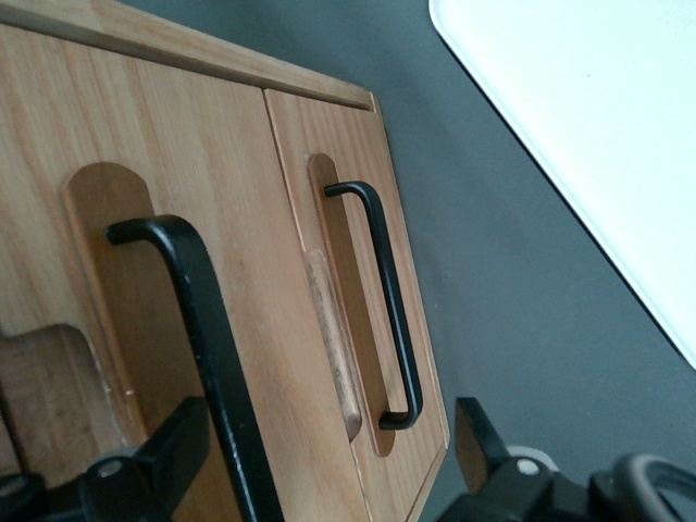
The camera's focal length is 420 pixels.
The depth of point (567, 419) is 36.3cm.
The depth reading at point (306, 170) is 25.8cm.
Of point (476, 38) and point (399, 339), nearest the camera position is point (399, 339).
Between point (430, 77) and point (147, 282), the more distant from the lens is point (430, 77).
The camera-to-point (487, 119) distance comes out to 33.8cm.
